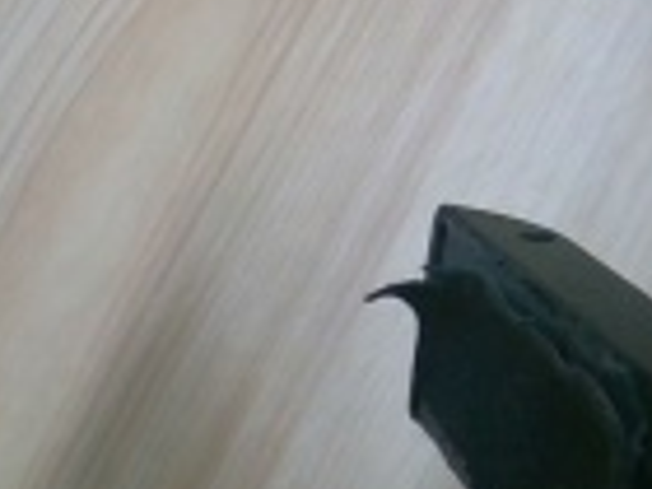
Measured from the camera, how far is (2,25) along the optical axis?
153 mm

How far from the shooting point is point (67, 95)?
0.504 ft

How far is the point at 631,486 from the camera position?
0.08 m

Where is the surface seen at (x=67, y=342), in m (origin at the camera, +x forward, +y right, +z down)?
(0.148, -0.039, 0.015)

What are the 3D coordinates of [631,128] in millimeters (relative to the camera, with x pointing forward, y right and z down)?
(173, 45, -18)

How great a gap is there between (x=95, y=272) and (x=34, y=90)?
0.03 metres

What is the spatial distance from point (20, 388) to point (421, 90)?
7.7cm

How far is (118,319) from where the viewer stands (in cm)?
15.1

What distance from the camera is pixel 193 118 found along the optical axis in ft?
0.52

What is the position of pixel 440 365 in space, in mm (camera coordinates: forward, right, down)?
(111, 11, 13)

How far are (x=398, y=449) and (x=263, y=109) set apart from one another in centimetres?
5.6

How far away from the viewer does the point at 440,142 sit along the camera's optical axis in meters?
0.17

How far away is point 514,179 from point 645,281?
25 millimetres

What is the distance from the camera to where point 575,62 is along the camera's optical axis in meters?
0.17

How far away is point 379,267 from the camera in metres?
0.16

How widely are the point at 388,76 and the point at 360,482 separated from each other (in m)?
0.06

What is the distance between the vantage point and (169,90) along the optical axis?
157 mm

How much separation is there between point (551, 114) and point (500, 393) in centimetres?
8.3
